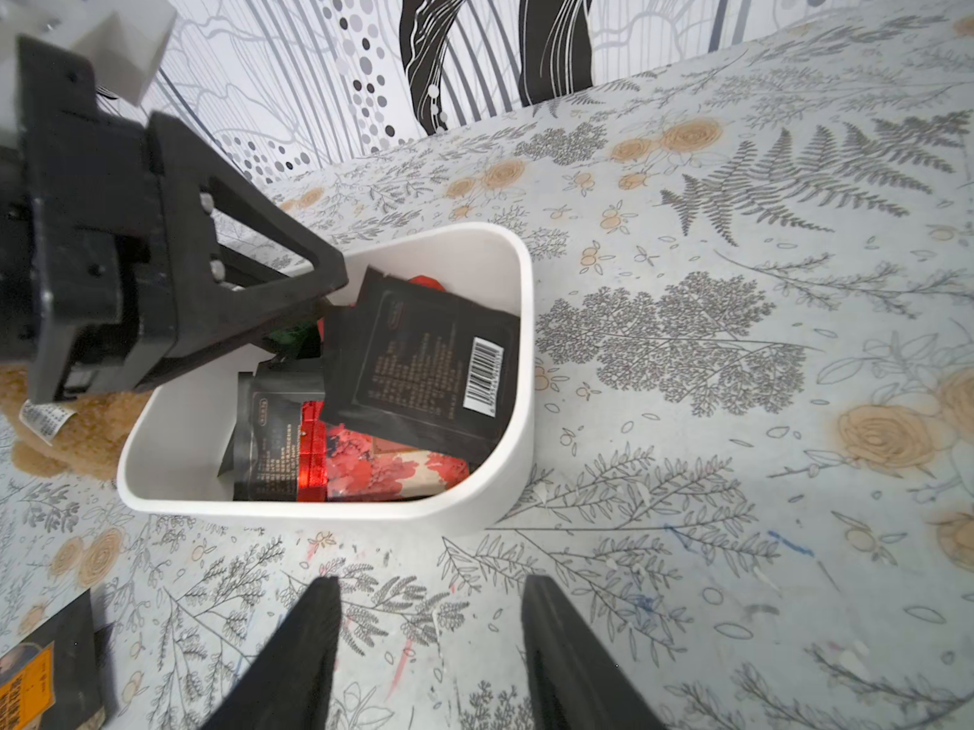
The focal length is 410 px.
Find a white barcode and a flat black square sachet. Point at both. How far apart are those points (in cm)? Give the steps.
White barcode: at (485, 376), depth ≈ 19.5 cm
Flat black square sachet: at (409, 379), depth ≈ 19.3 cm
Offset across the image ≈ 3.6 cm
Depth offset = 19.5 - 19.3 = 0.2 cm
Total distance = sqrt(offset across the image^2 + depth offset^2) = sqrt(3.6^2 + 0.2^2) = 3.6 cm
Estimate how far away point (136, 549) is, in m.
0.29
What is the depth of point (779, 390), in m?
0.19
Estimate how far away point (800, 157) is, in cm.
25.7
